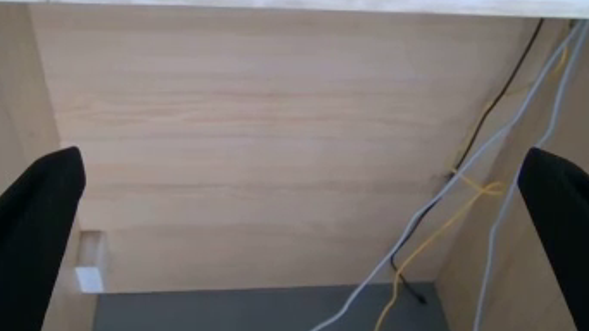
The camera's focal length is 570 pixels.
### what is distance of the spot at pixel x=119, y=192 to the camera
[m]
Close to 1.043 m.

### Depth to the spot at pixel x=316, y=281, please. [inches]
The camera is 51.8 in from the spot at pixel x=316, y=281.

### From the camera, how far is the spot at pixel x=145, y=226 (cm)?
Depth: 111.9 cm.

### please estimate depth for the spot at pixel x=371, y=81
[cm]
Approximately 93.3 cm.

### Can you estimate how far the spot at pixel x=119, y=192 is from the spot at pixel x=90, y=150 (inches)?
Close to 4.5 in.

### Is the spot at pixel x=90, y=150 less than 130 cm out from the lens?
Yep

